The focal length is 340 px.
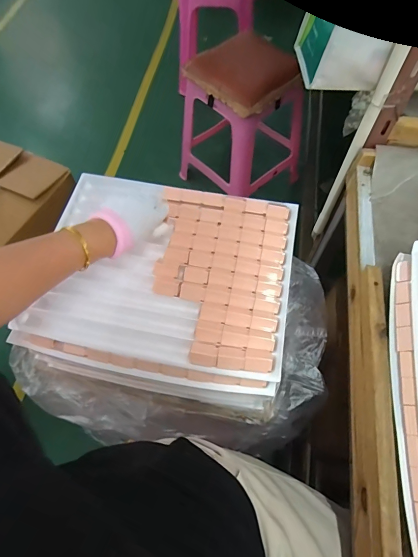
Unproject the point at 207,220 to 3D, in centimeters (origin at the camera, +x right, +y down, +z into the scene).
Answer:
(-0.2, -9.9, 58.1)

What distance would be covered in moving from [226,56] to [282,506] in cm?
115.9

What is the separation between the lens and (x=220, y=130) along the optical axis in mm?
1361

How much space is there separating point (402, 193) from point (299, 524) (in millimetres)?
503

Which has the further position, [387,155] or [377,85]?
[387,155]

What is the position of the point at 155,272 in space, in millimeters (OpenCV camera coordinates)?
(-84, -9, 536)

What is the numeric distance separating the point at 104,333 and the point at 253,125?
78.1 centimetres

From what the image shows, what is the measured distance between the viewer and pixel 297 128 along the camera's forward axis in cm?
123.6

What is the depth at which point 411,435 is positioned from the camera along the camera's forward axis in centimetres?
36.4

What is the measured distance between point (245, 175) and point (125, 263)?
29.10 inches

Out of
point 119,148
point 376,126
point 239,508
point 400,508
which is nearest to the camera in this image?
point 400,508

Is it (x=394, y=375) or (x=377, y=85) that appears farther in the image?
(x=377, y=85)

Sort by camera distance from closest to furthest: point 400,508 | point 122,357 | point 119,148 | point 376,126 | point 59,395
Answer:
1. point 400,508
2. point 122,357
3. point 376,126
4. point 59,395
5. point 119,148

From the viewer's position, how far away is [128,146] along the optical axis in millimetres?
1571

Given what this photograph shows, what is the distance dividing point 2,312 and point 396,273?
0.47 m

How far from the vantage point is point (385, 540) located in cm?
33.6

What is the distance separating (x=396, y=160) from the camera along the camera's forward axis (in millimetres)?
575

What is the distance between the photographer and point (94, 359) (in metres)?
0.50

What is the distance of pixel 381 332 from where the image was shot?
1.412 feet

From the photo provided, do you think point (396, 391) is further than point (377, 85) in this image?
No

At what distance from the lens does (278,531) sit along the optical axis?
412 mm

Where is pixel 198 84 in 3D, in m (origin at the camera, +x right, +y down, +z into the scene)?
(-0.032, -0.582, 1.028)

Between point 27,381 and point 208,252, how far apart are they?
43.8 cm
